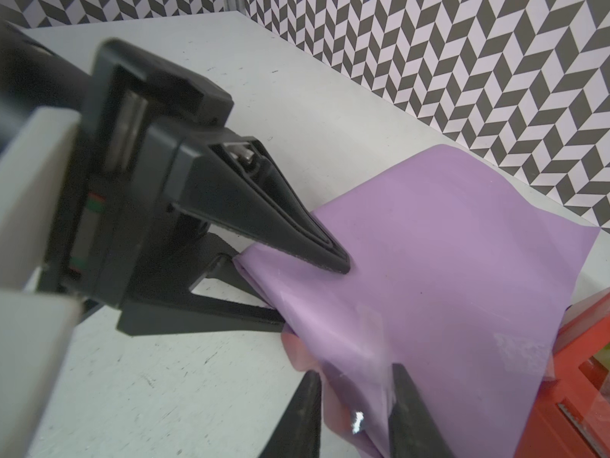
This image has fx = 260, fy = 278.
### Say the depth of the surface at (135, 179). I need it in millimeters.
77

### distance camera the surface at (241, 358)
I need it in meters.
0.174

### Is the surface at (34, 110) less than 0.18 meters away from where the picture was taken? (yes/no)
yes

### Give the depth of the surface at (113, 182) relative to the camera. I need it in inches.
3.1

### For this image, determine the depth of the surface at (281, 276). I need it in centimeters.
11.7

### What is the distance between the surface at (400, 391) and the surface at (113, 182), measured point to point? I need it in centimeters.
10.0

